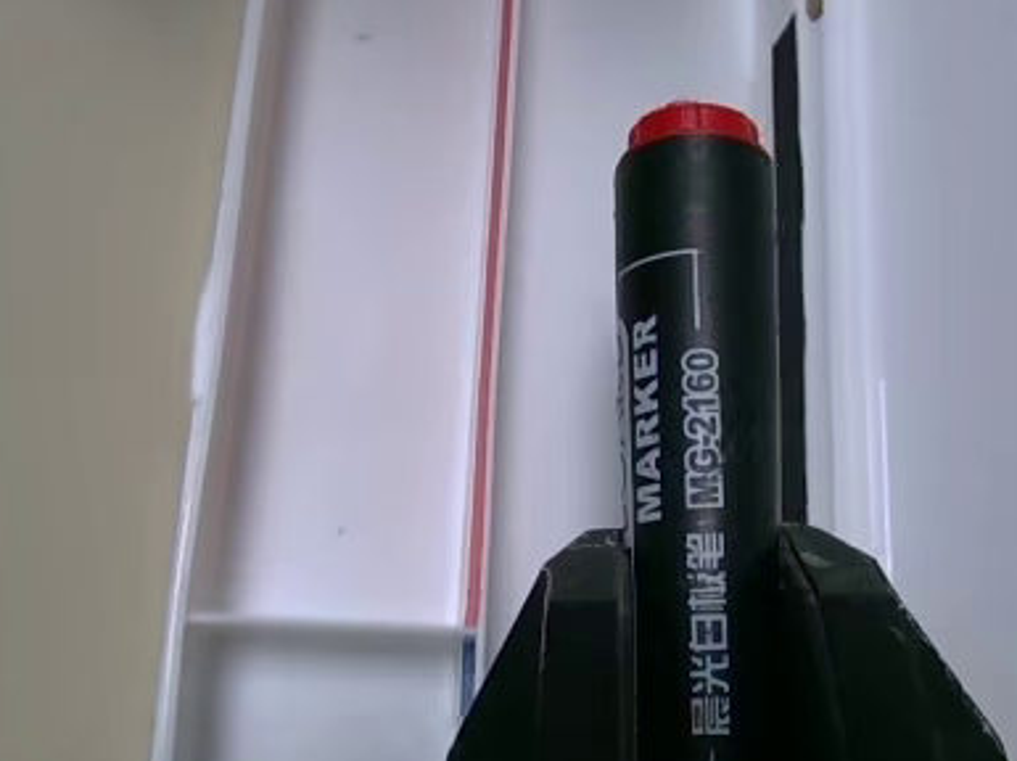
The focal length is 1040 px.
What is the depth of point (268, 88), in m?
0.153
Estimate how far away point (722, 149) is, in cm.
10.4
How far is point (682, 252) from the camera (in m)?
0.103
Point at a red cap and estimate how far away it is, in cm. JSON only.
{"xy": [677, 120], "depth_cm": 10.4}
